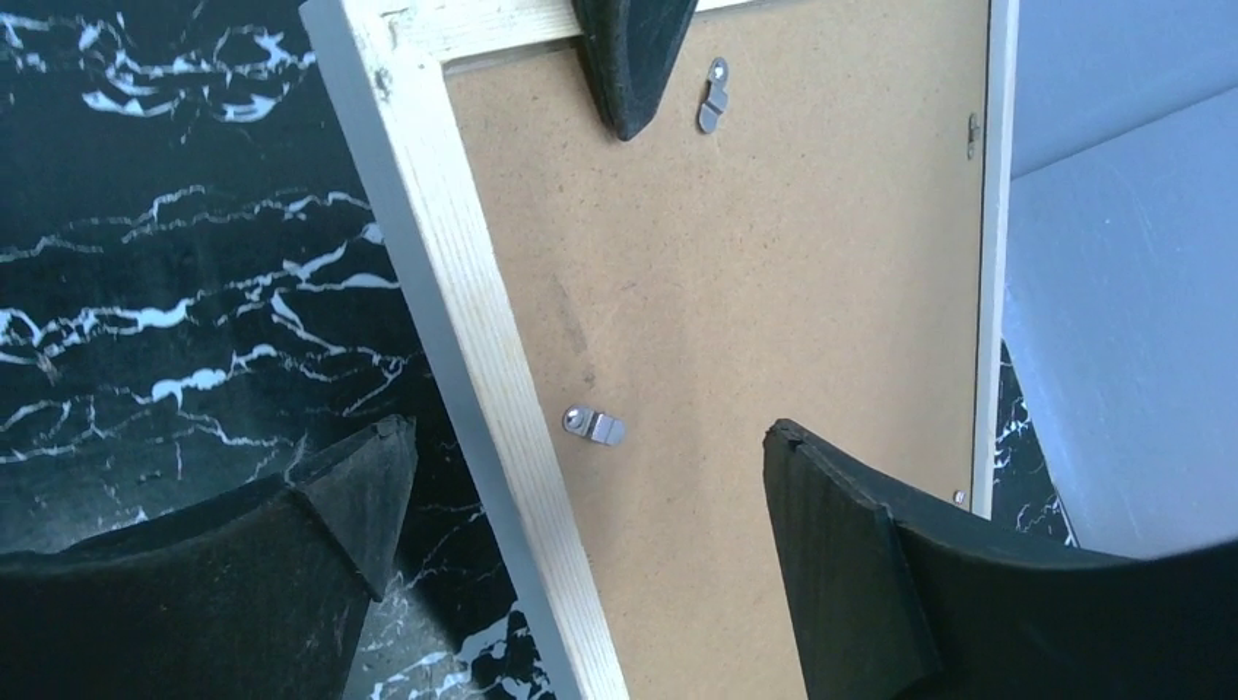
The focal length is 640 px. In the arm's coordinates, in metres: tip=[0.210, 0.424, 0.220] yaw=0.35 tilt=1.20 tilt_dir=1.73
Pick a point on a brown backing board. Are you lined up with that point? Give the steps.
Brown backing board: pixel (740, 263)
Where the gripper would land if it went straight down: (556, 442)
Gap right in the image ≈ 0.063 m
Gap up in the image ≈ 0.063 m
Image right, in the arm's axes = (cos(yaw), sin(yaw)) = (cos(0.35), sin(0.35)) = (0.939, 0.343)
Image up, in the arm's axes = (-sin(yaw), cos(yaw)) = (-0.343, 0.939)
Move = gap right × image right + gap up × image up = 0.063 × (0.939, 0.343) + 0.063 × (-0.343, 0.939) = (0.038, 0.081) m
Target = tip + move = (0.210, 0.424) + (0.038, 0.081) = (0.248, 0.505) m
Length of the move = √(0.038² + 0.081²) = 0.089 m
Lined up (within 0.02 m)? 0.089 ≥ 0.02, so no
